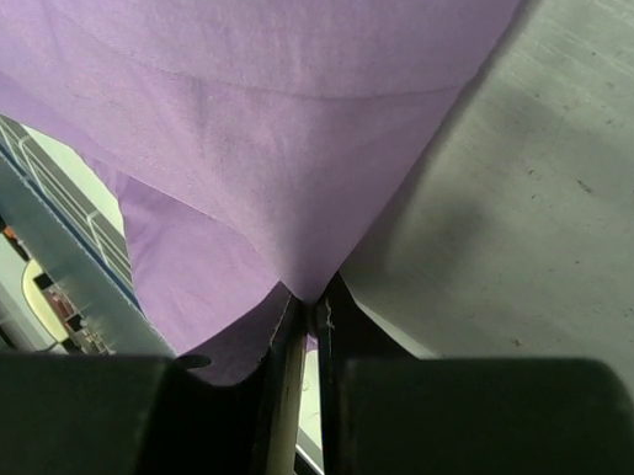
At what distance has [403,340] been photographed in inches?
5.51

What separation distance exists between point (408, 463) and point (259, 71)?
0.08 metres

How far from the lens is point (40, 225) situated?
600mm

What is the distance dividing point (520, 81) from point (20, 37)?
15.4 cm

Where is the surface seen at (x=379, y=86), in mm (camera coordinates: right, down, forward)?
(11, -26, 83)

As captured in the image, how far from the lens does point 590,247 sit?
7.9cm

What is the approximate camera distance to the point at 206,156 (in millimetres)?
126

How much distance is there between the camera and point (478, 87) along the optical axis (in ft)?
0.26

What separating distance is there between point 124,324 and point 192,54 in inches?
18.36

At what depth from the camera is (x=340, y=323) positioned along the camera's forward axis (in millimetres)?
95

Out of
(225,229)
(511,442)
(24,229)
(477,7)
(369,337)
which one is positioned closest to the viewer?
(511,442)

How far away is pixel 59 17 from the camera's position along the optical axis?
133 mm

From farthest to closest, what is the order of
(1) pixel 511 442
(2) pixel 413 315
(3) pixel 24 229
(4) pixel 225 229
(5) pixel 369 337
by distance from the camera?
1. (3) pixel 24 229
2. (4) pixel 225 229
3. (2) pixel 413 315
4. (5) pixel 369 337
5. (1) pixel 511 442

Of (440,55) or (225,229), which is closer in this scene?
(440,55)

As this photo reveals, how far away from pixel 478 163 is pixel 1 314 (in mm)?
2842

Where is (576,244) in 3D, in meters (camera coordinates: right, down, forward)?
(0.045, 0.001, 0.081)

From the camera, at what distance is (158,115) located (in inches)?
5.26

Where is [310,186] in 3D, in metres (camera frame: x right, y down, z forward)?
(-0.001, -0.011, 0.108)

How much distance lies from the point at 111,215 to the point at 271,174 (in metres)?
0.23

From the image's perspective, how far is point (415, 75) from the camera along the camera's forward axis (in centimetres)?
7.9

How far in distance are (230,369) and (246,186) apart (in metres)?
0.06

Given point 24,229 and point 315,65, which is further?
point 24,229
